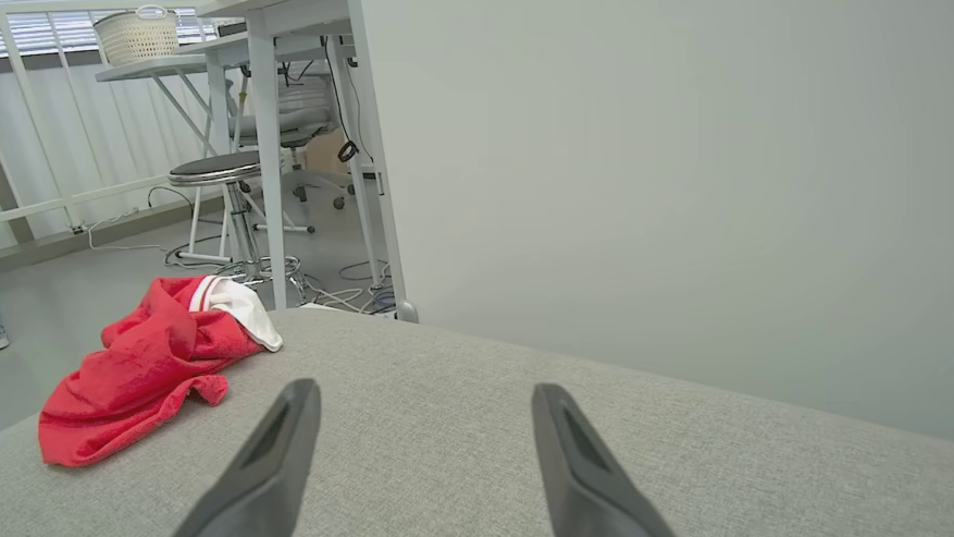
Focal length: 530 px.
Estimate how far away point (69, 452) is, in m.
0.378
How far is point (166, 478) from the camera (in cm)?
35.8
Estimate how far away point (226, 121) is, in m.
1.856
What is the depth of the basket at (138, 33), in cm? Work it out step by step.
Real span ≈ 29.4 cm
Opposite edges: (98, 42), (176, 26)
Span in the image = √((176 − 98)² + (42 − 26)²) = 80 px
Distance = focal length × real span / span in the image = 530 × 29.4 / 80 = 194.8 cm
